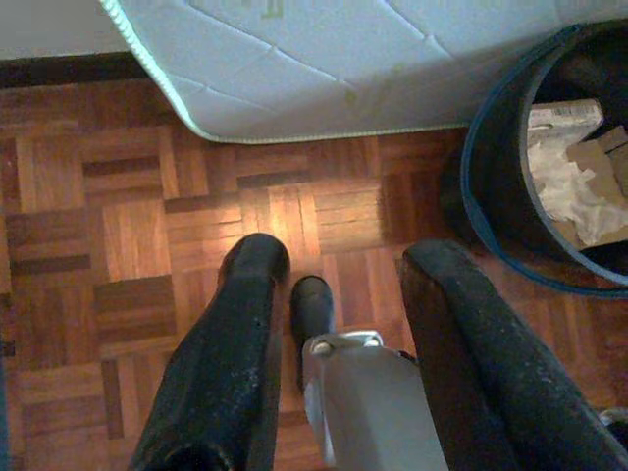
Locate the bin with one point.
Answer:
[496, 187]

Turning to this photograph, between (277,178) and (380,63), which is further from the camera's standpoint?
(277,178)

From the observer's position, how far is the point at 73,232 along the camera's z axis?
63.2 cm

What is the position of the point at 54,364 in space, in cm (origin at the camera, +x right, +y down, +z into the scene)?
(-40.5, 19.7, 62.2)

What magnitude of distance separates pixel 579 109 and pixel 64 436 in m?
0.89

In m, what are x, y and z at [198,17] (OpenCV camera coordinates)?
(-0.093, -0.177, 0.319)

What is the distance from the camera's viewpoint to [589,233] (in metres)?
0.52

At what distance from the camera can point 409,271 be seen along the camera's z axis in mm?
98

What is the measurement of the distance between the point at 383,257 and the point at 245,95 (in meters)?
0.34

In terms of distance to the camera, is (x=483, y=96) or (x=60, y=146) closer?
(x=483, y=96)

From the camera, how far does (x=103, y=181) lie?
0.64 meters

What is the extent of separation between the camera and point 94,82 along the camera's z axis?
64.0 cm

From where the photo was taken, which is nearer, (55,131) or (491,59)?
(491,59)

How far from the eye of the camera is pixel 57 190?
0.63 meters

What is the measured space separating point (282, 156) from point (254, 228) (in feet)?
0.41

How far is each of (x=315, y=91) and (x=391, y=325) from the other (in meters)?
0.39

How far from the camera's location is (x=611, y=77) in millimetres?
493

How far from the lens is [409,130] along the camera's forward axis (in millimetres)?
665
